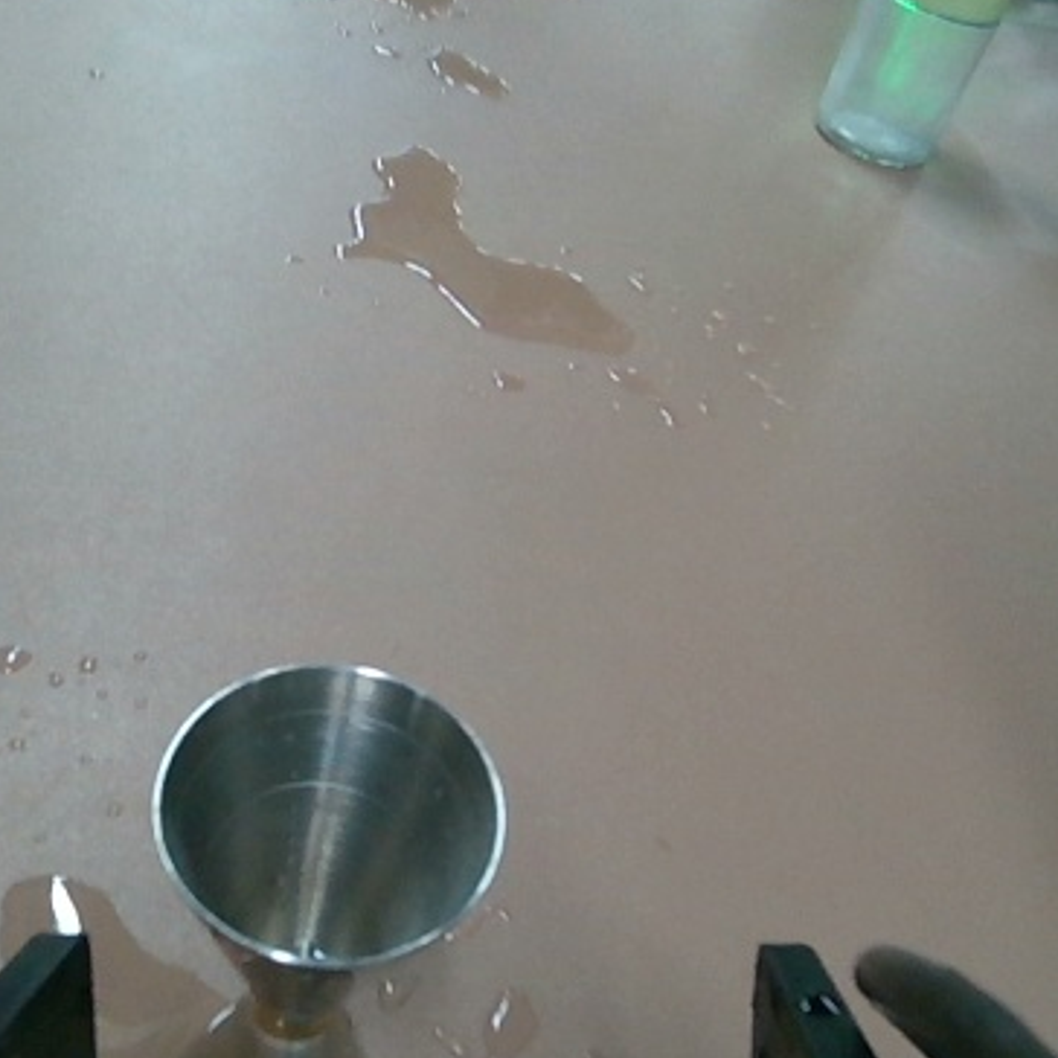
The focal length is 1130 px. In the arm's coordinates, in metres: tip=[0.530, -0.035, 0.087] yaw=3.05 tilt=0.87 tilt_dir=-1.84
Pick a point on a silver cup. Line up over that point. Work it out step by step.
Silver cup: at (326, 800)
Where the gripper would land: (423, 999)
Error right in the picture ≈ -0.017 m
Error up in the picture ≈ 0.033 m
Picture right, in the arm's axes = (cos(yaw), sin(yaw)) = (cos(3.05), sin(3.05)) = (-0.996, 0.091)
Picture up, in the arm's axes = (-sin(yaw), cos(yaw)) = (-0.091, -0.996)
Move = error right * picture right + error up * picture up = -0.017 * (-0.996, 0.091) + 0.033 * (-0.091, -0.996) = (0.014, -0.034) m
Target = tip + move = (0.530, -0.035) + (0.014, -0.034) = (0.544, -0.069) m
Length of the move = sqrt(0.014^2 + (-0.034)^2) = 0.037 m
Lined up before moving (within 0.02 m)? 0.037 >= 0.02, so no
